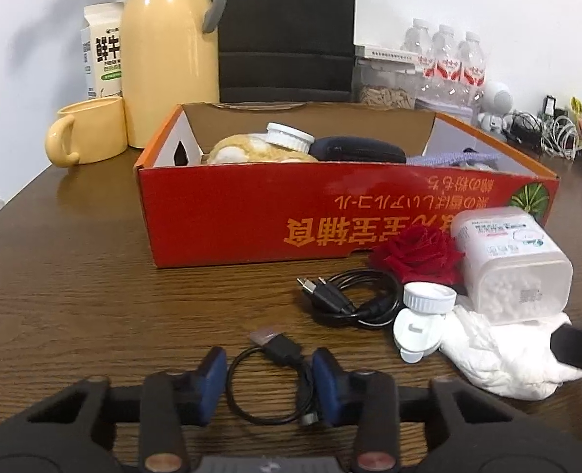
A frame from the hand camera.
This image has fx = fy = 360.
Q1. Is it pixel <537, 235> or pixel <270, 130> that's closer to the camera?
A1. pixel <537, 235>

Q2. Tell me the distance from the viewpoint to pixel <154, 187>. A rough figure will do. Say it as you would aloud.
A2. eight inches

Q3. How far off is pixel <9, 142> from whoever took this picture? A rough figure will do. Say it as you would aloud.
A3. twenty-five inches

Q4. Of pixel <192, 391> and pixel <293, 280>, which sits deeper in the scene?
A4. pixel <293, 280>

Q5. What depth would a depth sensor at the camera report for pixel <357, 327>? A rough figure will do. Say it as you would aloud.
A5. eight inches

